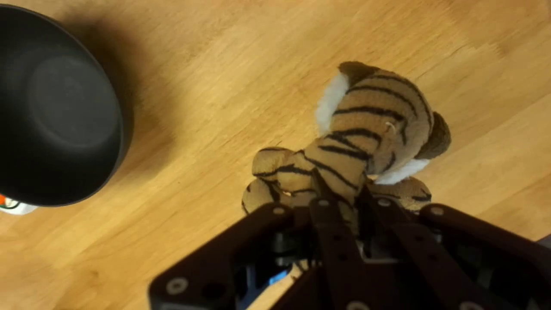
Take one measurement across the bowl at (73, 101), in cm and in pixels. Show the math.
Physical size: about 15.8 cm
Edges: (65, 30), (65, 205)
Size in pixels = 205 - 30 = 175 px
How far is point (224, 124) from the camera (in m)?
0.326
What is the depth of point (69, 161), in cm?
33.4
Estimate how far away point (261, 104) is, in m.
0.317
